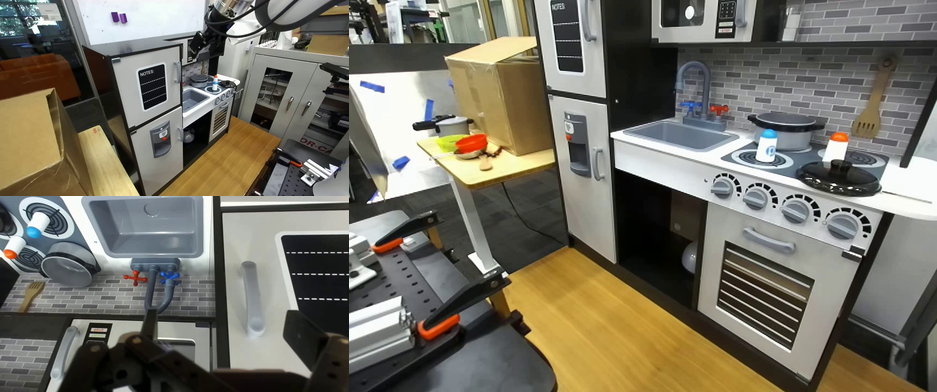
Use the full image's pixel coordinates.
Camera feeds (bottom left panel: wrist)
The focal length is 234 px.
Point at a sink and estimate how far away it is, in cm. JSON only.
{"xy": [148, 252], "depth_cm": 59.8}
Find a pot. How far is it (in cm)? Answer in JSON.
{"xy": [70, 266], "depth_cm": 60.2}
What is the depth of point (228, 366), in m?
0.241
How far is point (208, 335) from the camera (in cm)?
42.3
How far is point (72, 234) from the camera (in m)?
0.575
